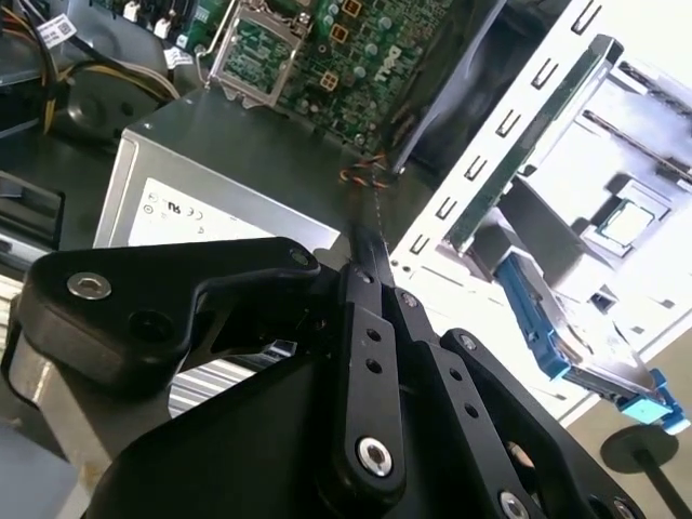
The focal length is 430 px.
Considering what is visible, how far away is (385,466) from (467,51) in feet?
0.56

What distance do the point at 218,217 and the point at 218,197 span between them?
12 millimetres

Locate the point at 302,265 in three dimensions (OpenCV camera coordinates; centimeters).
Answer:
(-1.1, 0.2, 10.9)

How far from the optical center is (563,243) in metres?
0.27

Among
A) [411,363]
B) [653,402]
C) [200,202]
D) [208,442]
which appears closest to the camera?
[208,442]

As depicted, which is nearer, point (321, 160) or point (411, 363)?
point (411, 363)

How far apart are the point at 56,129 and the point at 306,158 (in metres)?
0.21

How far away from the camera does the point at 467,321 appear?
0.45 m

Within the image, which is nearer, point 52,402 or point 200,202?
point 52,402

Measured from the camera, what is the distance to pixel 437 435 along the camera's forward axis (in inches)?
3.13

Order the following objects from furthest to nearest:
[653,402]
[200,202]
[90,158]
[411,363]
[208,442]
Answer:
[90,158]
[653,402]
[200,202]
[411,363]
[208,442]

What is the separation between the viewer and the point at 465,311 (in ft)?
1.46

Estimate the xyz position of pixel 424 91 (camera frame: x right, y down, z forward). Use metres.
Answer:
(0.042, -0.088, 0.224)

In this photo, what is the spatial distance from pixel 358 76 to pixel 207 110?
112mm

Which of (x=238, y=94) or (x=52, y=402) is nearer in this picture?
(x=52, y=402)

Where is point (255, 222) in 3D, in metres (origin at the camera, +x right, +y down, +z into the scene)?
(-0.046, -0.019, 0.219)

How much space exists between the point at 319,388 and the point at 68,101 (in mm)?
358

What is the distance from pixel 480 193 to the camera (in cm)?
30.7

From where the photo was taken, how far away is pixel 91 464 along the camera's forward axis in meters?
0.06

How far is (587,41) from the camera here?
16.1 cm

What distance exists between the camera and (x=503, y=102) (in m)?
0.17

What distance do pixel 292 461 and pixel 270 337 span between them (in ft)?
0.15

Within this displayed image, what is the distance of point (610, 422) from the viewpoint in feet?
5.77
